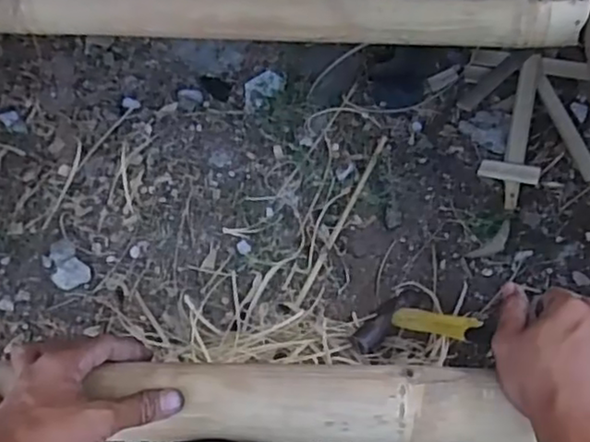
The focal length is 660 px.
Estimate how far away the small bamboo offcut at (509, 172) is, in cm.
83.4
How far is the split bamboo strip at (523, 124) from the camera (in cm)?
86.2
